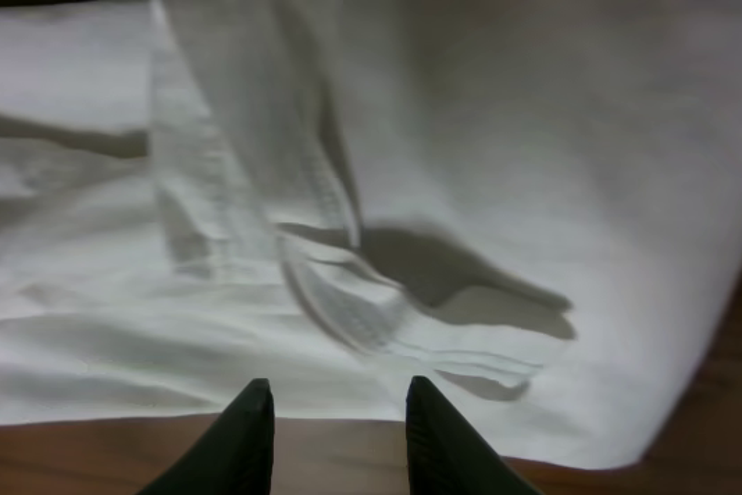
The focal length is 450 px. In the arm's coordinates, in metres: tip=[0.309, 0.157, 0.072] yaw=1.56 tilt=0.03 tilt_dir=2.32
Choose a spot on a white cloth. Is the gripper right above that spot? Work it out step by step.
White cloth: at (437, 168)
Where the gripper would land: (336, 288)
Gap right in the picture ≈ 0.033 m
Gap up in the picture ≈ 0.035 m
Picture right, in the arm's axes = (cos(yaw), sin(yaw)) = (cos(1.56), sin(1.56)) = (0.011, 1.000)
Picture up, in the arm's axes = (-sin(yaw), cos(yaw)) = (-1.000, 0.011)
Move = gap right * picture right + gap up * picture up = 0.033 * (0.011, 1.000) + 0.035 * (-1.000, 0.011) = (-0.035, 0.033) m
Target = tip + move = (0.309, 0.157) + (-0.035, 0.033) = (0.274, 0.190) m
Distance to move = sqrt((-0.035)^2 + 0.033^2) = 0.048 m
Lined up (within 0.02 m)? 0.048 >= 0.02, so no
